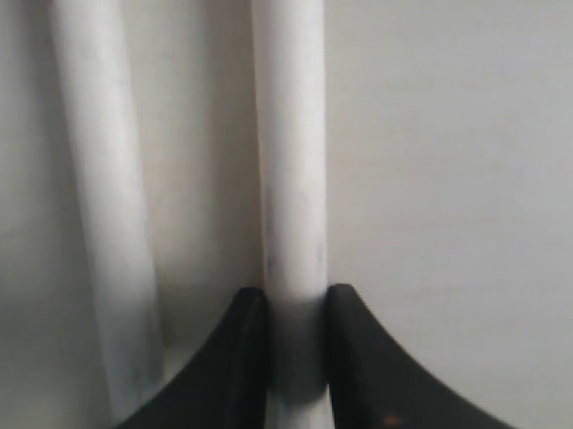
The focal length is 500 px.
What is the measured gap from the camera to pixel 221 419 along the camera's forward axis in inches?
2.72

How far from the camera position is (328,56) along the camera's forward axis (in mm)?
110

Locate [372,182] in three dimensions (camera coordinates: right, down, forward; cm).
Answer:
(2.1, -0.8, 11.9)

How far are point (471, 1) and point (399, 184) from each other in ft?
0.142

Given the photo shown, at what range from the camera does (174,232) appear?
12.1cm

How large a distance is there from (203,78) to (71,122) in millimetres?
30

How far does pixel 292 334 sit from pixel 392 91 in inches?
2.32

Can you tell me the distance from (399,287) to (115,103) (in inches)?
3.19

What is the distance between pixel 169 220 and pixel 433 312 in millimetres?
71

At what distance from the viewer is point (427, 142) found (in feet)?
0.382

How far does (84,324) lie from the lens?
0.426ft

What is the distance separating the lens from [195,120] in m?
0.112

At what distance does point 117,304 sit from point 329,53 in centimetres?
7.4

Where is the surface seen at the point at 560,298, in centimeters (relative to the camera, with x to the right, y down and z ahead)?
(7.0, 2.1, 13.0)

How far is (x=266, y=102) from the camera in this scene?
0.101 metres

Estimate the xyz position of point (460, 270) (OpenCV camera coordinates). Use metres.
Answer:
(0.044, 0.014, 0.127)

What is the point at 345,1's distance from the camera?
0.347 feet

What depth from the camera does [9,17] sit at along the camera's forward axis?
106 mm
